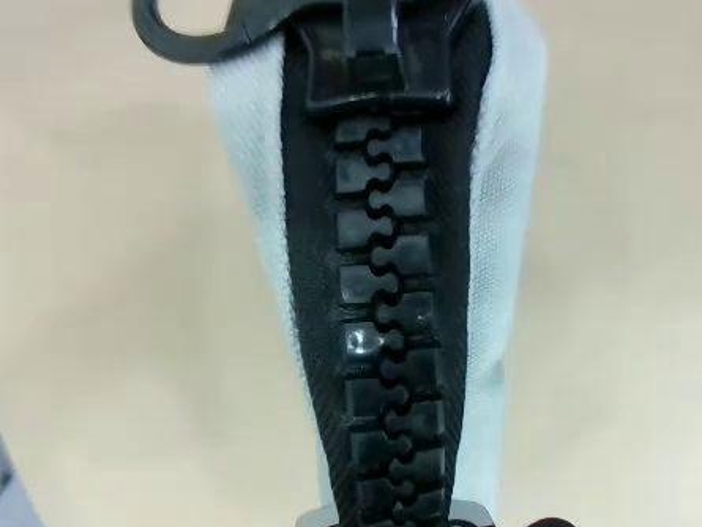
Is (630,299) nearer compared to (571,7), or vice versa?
(571,7)

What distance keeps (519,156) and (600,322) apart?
27.0 centimetres

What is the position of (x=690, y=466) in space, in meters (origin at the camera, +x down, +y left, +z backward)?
(0.154, -0.264, -0.371)

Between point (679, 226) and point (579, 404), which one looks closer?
point (679, 226)

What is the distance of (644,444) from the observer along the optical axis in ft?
1.190

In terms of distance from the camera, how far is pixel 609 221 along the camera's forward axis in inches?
12.08

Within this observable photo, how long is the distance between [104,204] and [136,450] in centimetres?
17.6

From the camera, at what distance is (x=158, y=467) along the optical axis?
0.376 meters

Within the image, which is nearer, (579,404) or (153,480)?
(579,404)

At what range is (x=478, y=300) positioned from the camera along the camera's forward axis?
10.1 centimetres

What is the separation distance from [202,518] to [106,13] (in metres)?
0.348

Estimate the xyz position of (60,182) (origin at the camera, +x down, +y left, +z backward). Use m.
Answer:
(-0.050, 0.170, -0.305)

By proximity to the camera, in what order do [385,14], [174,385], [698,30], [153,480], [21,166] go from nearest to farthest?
[385,14], [698,30], [21,166], [174,385], [153,480]

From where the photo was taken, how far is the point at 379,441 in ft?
0.264

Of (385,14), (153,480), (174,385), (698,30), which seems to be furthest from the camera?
(153,480)

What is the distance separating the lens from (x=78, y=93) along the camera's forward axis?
287 millimetres

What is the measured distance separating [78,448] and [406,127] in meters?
0.392

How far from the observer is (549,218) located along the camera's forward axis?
0.308 metres

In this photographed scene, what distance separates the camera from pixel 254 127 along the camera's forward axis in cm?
8.5

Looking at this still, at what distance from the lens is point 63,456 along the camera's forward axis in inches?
14.79

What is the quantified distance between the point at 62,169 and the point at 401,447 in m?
0.294

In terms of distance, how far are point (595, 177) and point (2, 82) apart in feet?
1.136

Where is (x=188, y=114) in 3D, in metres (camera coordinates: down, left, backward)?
(-0.080, 0.087, -0.292)
